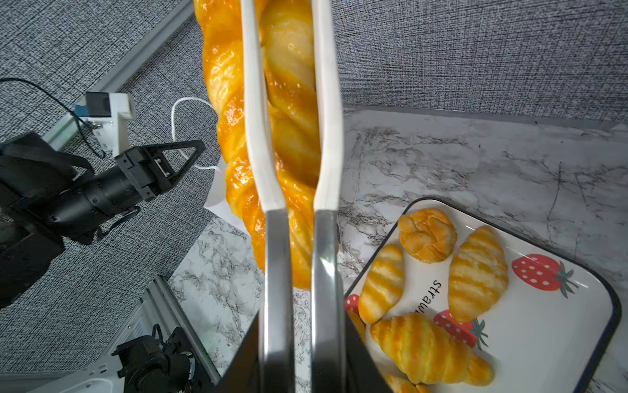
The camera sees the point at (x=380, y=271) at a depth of 0.378 metres.
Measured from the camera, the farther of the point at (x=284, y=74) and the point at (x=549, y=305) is the point at (x=549, y=305).
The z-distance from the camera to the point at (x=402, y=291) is 0.366 metres.
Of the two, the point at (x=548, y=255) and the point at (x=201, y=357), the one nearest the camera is the point at (x=548, y=255).
